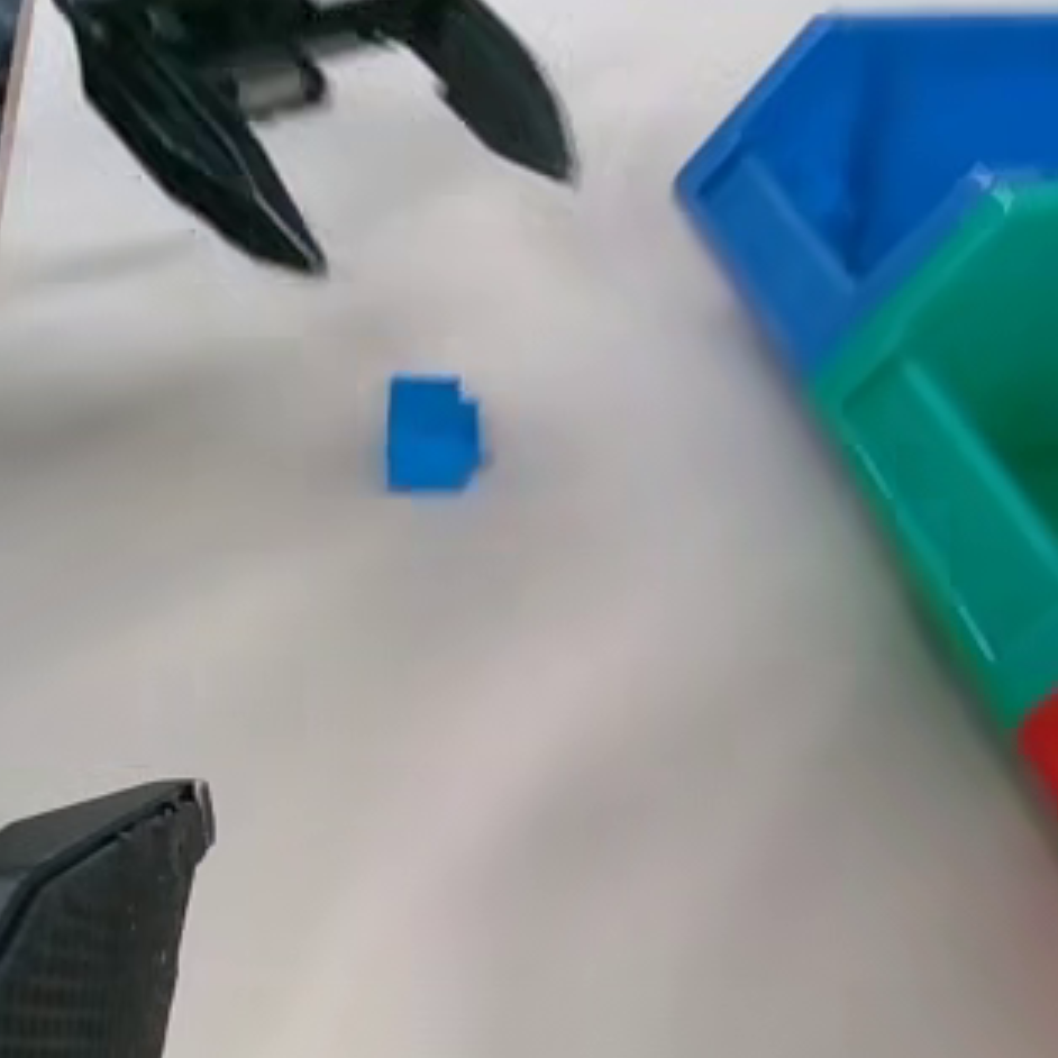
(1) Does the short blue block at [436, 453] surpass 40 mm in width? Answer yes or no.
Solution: no
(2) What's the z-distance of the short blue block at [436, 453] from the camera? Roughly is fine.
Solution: Looks like 33 cm.
